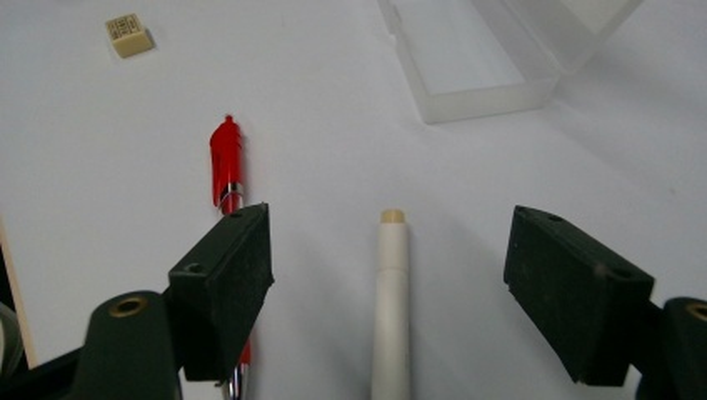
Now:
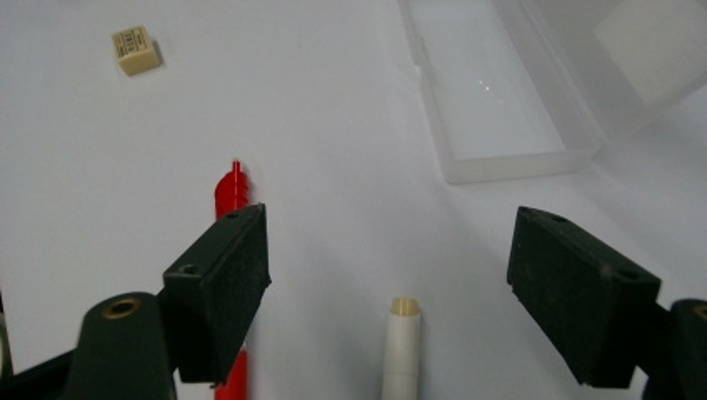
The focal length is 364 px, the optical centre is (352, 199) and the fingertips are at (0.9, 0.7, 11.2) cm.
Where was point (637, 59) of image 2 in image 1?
out of view
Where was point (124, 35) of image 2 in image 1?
[117, 22]
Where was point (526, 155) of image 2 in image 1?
[495, 89]
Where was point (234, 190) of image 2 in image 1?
[228, 139]
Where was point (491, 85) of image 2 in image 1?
[454, 40]
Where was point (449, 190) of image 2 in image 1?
[428, 130]
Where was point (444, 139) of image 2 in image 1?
[419, 84]
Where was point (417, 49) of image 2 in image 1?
[393, 20]
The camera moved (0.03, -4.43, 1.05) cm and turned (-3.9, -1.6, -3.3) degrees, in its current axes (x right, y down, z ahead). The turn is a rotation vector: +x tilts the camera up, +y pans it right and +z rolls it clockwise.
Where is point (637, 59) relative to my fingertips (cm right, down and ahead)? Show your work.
Match in image 1: out of view, so can't triangulate
Depth by eye ≈ 16.6 cm
Right of the camera ≈ 13.1 cm
Down from the camera ≈ -6.5 cm
From the fingertips = (right, down, depth) - fingertips = (13.1, -6.5, 16.6) - (0.9, 0.7, 11.2) = (12.2, -7.2, 5.4) cm
Between the fingers? no
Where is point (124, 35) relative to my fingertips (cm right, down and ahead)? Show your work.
Match in image 1: (117, 22)
Lens distortion: small
Corrected for the turn = (117, 22) rotated by (3.9, 1.6, 3.3) degrees = (134, -20)
Shift in y = -20 - 35 = -55 px
Pixels from centre = -20 - 199 = -219 px
Depth = (focal length * move down - pixels from centre * move ahead) / shift = (364 * (-4.43) - (-219) * 1.05) / (-55) = (-1612.52 - (-229.95)) / (-55) = -1382.57 / (-55) = 25.1 cm
Right of the camera ≈ -16.0 cm
Down from the camera ≈ -11.5 cm
From the fingertips = (right, down, depth) - fingertips = (-16.0, -11.5, 25.1) - (0.9, 0.7, 11.2) = (-16.9, -12.2, 13.9) cm
Between the fingers? no
